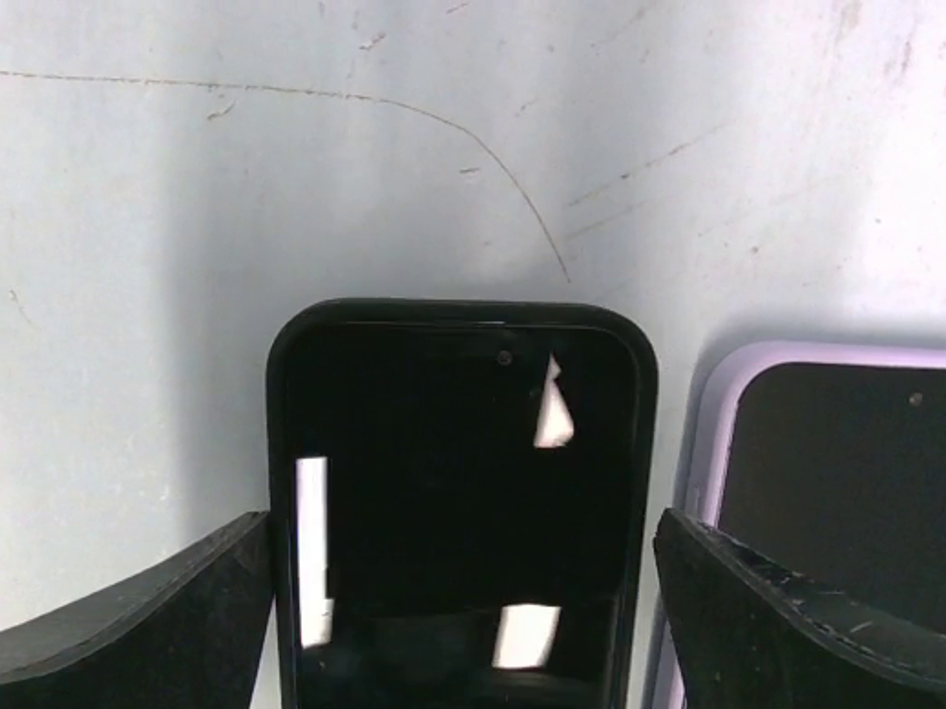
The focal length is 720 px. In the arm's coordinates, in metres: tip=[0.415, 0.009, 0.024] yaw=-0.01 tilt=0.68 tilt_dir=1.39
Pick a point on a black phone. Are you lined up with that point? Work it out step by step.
Black phone: at (461, 446)
Spot straight below the gripper: (465, 523)
Gap right in the image ≈ -0.001 m
Gap up in the image ≈ 0.017 m
Image right, in the arm's axes = (cos(yaw), sin(yaw)) = (cos(-0.01), sin(-0.01)) = (1.000, -0.010)
Image up, in the arm's axes = (-sin(yaw), cos(yaw)) = (0.010, 1.000)
Move = gap right × image right + gap up × image up = -0.001 × (1.000, -0.010) + 0.017 × (0.010, 1.000) = (-0.001, 0.017) m
Target = tip + move = (0.415, 0.009) + (-0.001, 0.017) = (0.414, 0.026) m
Length of the move = √((-0.001)² + 0.017²) = 0.017 m
Lined up (within 0.02 m)? 0.017 < 0.02, so yes
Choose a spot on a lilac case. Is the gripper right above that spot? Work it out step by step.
Lilac case: at (749, 360)
Spot straight below the gripper: (465, 523)
Gap right in the image ≈ 0.062 m
Gap up in the image ≈ 0.033 m
Image right, in the arm's axes = (cos(yaw), sin(yaw)) = (cos(-0.01), sin(-0.01)) = (1.000, -0.010)
Image up, in the arm's axes = (-sin(yaw), cos(yaw)) = (0.010, 1.000)
Move = gap right × image right + gap up × image up = 0.062 × (1.000, -0.010) + 0.033 × (0.010, 1.000) = (0.062, 0.032) m
Target = tip + move = (0.415, 0.009) + (0.062, 0.032) = (0.477, 0.041) m
Length of the move = √(0.062² + 0.032²) = 0.070 m
Lined up (within 0.02 m)? 0.070 ≥ 0.02, so no
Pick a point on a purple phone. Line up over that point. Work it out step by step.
Purple phone: at (862, 465)
Spot straight below the gripper: (465, 523)
Gap right in the image ≈ 0.091 m
Gap up in the image ≈ 0.008 m
Image right, in the arm's axes = (cos(yaw), sin(yaw)) = (cos(-0.01), sin(-0.01)) = (1.000, -0.010)
Image up, in the arm's axes = (-sin(yaw), cos(yaw)) = (0.010, 1.000)
Move = gap right × image right + gap up × image up = 0.091 × (1.000, -0.010) + 0.008 × (0.010, 1.000) = (0.091, 0.007) m
Target = tip + move = (0.415, 0.009) + (0.091, 0.007) = (0.506, 0.016) m
Length of the move = √(0.091² + 0.007²) = 0.091 m
Lined up before moving (within 0.02 m)? 0.091 ≥ 0.02, so no
